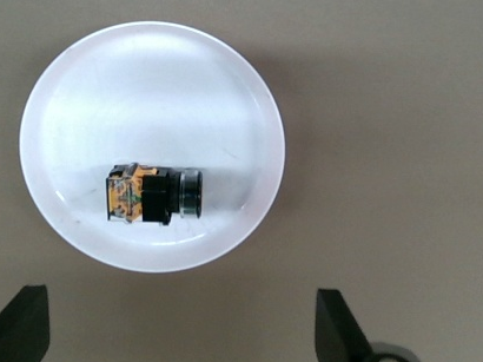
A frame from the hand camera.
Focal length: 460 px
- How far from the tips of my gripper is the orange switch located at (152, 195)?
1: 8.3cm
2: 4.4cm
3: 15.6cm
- 3
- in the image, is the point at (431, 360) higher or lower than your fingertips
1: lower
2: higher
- 1
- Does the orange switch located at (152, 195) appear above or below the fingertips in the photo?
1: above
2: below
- 1
